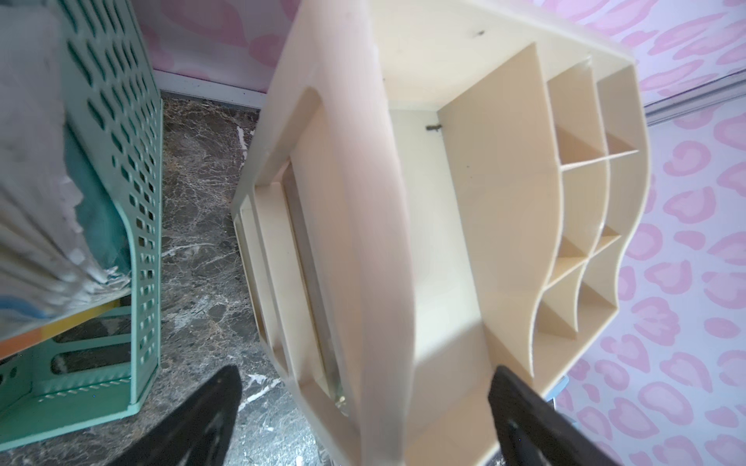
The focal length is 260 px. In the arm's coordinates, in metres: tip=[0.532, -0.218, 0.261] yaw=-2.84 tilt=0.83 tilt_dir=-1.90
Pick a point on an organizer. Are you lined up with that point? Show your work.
Organizer: pixel (505, 181)
Spot straight below the gripper: (300, 342)
Gap right in the image: about 0.057 m
Gap up in the image: about 0.075 m
Image right, in the arm's axes = (cos(yaw), sin(yaw)) = (cos(-2.84), sin(-2.84)) = (-0.955, -0.297)
Image up, in the arm's axes = (-sin(yaw), cos(yaw)) = (0.297, -0.955)
Move = gap right * image right + gap up * image up = 0.057 * (-0.955, -0.297) + 0.075 * (0.297, -0.955) = (-0.032, -0.089) m
New position = tip + move = (0.532, -0.218) + (-0.032, -0.089) = (0.500, -0.307) m
Distance to move = sqrt((-0.032)^2 + (-0.089)^2) = 0.095 m
Lined up (within 0.02 m)? 0.095 >= 0.02, so no
